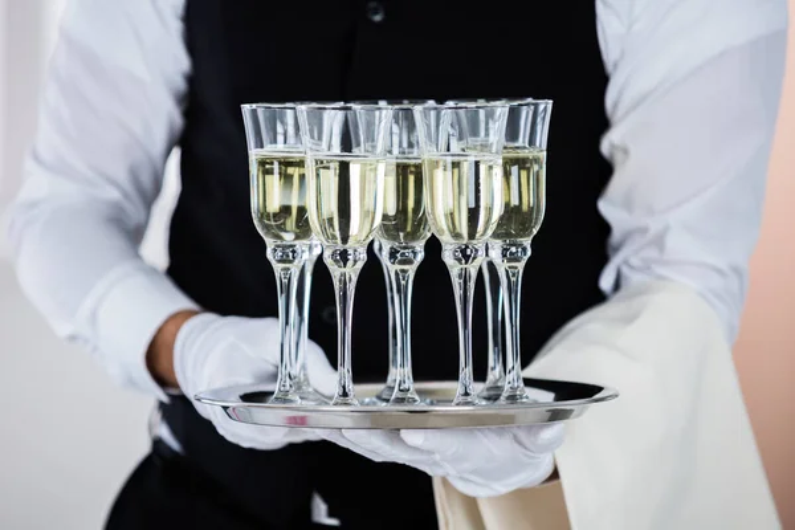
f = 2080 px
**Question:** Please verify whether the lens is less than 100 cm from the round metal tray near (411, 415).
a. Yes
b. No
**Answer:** b. No

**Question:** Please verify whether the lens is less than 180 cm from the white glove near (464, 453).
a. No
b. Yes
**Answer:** b. Yes

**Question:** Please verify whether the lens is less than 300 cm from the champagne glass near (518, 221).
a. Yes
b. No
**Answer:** a. Yes

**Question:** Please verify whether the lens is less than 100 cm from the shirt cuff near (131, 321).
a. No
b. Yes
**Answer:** a. No

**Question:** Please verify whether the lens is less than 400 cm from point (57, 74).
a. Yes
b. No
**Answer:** a. Yes

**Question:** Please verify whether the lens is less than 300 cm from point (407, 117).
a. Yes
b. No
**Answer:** a. Yes

